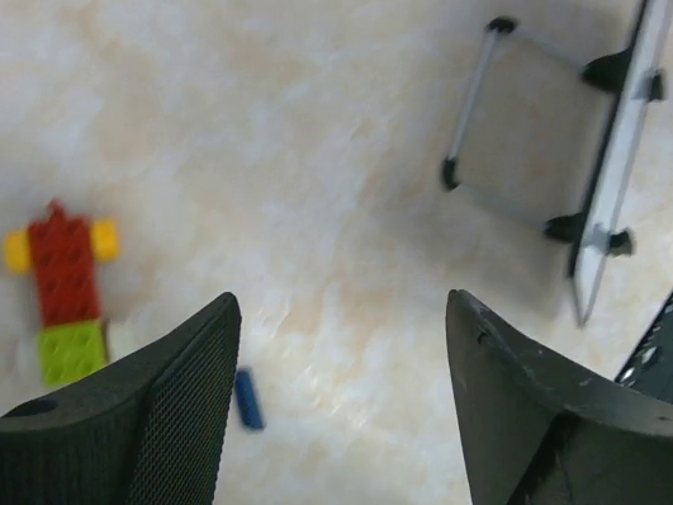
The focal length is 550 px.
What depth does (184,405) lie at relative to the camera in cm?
9.4

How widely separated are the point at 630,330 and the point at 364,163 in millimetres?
280

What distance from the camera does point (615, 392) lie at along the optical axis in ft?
0.265

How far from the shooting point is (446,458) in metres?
0.421

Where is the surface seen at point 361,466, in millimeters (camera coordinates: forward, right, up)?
(402, 19, -155)

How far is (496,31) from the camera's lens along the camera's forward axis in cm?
45.2

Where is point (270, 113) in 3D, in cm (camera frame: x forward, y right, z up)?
(39.6, -4.8, 10.1)

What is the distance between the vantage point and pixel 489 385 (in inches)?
4.05

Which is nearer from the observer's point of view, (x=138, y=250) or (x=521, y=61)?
(x=138, y=250)

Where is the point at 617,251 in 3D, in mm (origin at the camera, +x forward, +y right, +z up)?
(450, 234, 1)

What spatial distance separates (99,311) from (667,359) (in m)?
0.467

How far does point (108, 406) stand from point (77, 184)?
12.71 inches

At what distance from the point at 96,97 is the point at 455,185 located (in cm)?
26.7

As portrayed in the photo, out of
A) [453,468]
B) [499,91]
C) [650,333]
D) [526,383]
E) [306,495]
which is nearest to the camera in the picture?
[526,383]

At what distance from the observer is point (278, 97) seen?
39.8cm

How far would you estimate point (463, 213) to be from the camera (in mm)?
435

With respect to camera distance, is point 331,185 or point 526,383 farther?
point 331,185

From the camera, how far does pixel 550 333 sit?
0.453 metres

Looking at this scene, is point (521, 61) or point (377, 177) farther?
point (521, 61)

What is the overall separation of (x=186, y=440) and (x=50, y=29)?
356 mm

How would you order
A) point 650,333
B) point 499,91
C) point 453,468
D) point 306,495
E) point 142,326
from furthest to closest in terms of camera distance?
point 650,333 → point 499,91 → point 453,468 → point 306,495 → point 142,326

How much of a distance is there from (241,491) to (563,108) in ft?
1.307

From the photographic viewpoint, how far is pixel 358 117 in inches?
16.32
